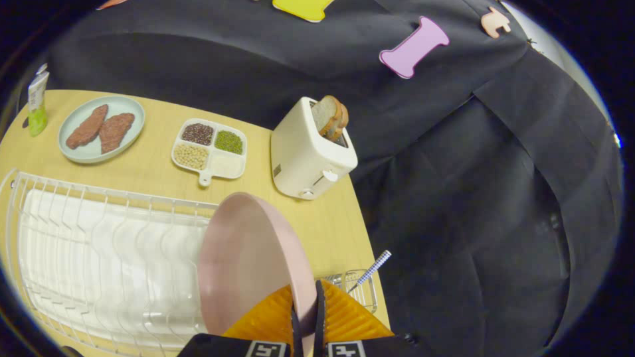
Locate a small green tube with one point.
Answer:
(38,105)

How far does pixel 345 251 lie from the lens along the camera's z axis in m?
0.47

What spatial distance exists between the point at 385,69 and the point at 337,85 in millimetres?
175

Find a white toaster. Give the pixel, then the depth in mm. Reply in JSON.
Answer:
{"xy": [307, 155], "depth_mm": 398}

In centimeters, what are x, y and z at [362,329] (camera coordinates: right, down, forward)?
(2.2, 7.9, 7.3)

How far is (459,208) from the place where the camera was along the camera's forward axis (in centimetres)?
70.2

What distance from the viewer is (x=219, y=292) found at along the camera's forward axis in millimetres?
210

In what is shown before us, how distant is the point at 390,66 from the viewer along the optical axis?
0.56 meters

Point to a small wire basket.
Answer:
[362, 288]

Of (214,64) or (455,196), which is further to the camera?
(455,196)

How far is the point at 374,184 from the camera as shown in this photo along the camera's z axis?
1.03 meters

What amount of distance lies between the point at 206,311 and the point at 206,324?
0.87 inches

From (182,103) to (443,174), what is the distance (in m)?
0.99

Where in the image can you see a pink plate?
(246, 258)

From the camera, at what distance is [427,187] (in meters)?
0.83

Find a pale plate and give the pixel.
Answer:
[101,130]

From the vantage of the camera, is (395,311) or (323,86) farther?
(395,311)

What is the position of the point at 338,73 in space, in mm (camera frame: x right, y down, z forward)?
(65, -369, 573)

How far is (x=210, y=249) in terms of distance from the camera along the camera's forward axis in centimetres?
23.6

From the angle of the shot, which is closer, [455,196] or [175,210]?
[175,210]

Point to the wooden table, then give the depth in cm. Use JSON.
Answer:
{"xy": [157, 168], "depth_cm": 32.5}

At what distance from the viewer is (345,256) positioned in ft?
1.51

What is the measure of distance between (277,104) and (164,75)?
37.5 cm
